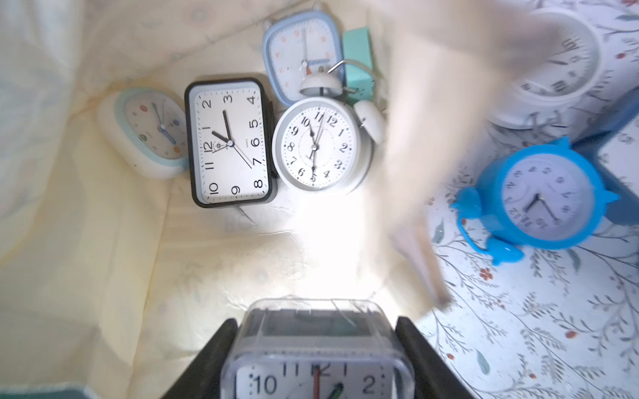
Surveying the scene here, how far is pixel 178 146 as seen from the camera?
11.64 inches

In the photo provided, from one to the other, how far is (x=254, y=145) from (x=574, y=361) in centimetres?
42.4

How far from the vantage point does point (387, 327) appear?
3.49 inches

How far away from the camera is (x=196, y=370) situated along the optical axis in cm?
6.8

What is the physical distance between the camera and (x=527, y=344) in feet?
0.90

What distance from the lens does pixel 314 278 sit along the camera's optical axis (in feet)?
1.01

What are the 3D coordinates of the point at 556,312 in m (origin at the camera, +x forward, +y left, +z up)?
(0.273, -0.267, -0.119)

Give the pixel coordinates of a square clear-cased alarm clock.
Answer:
[316,372]

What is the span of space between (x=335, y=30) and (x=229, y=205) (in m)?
0.24

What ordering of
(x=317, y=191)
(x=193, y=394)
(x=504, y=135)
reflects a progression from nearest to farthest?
(x=193, y=394) → (x=317, y=191) → (x=504, y=135)

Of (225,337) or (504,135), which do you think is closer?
(225,337)

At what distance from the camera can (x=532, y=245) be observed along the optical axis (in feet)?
0.85

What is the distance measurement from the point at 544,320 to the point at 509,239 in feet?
0.30

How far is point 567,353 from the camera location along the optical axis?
268 mm

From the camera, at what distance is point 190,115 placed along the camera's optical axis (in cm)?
28.6

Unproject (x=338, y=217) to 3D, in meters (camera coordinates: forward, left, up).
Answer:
(0.309, -0.025, -0.021)

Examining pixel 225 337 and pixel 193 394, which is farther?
pixel 225 337

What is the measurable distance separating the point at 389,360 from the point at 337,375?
16mm

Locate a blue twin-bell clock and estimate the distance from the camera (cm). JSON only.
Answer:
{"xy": [546, 195], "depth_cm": 26.7}
